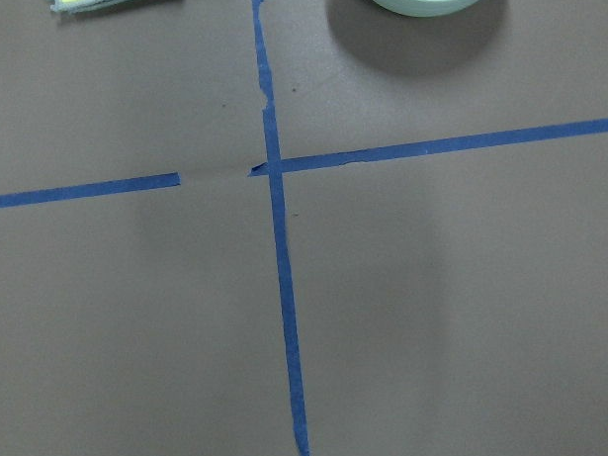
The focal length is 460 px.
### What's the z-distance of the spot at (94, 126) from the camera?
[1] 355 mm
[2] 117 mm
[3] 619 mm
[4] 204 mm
[1] 355 mm

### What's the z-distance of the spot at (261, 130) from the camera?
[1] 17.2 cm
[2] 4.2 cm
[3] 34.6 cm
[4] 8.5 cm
[3] 34.6 cm

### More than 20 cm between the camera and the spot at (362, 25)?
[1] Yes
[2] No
[1] Yes

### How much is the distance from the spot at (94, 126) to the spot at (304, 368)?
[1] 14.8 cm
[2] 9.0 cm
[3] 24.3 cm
[3] 24.3 cm

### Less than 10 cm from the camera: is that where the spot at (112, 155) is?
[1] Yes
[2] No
[2] No

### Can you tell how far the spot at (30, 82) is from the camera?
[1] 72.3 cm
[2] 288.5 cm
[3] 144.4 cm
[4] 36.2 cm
[4] 36.2 cm

